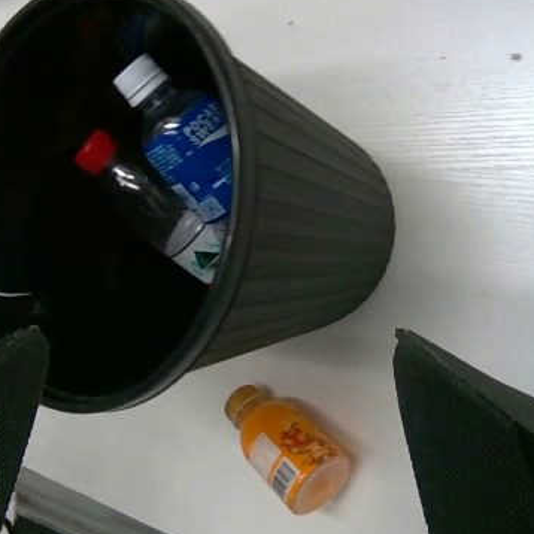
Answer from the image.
Question: Is the left half of the image free of the part of the bin located at (42,254)?
Answer: No.

Question: From the wrist camera's view, which side of the orange bottle located at (297,460) faces toward the gripper: left or right?
Answer: Left.

